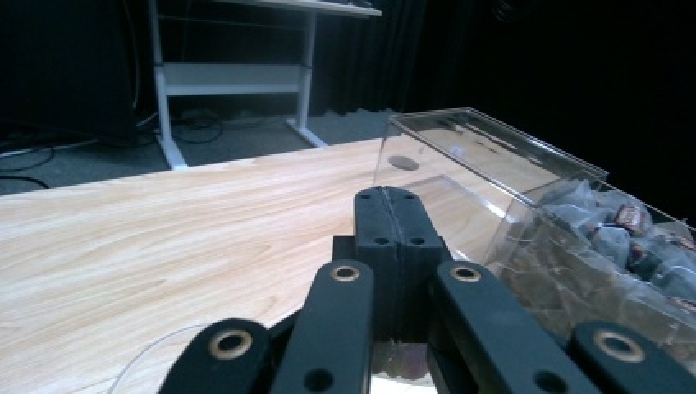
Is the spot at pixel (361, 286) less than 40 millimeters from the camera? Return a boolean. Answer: False
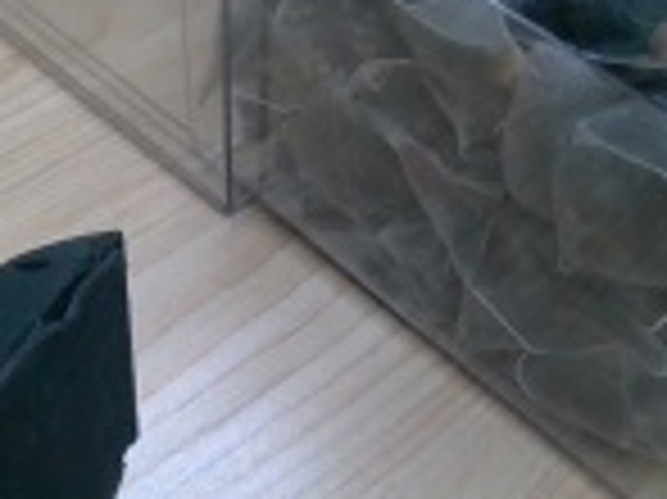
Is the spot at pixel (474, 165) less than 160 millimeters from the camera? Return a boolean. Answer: False
